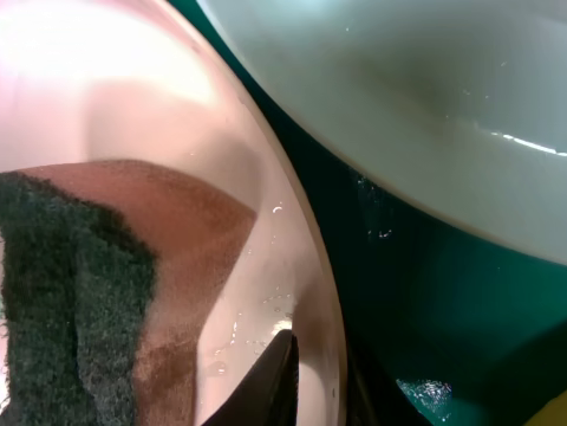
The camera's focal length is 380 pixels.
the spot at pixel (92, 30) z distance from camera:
0.096m
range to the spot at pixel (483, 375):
0.089m
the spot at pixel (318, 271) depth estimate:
0.089m
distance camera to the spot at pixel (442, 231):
0.085m
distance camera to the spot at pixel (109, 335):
0.084m
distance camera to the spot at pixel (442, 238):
0.086m
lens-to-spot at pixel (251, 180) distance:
0.093m
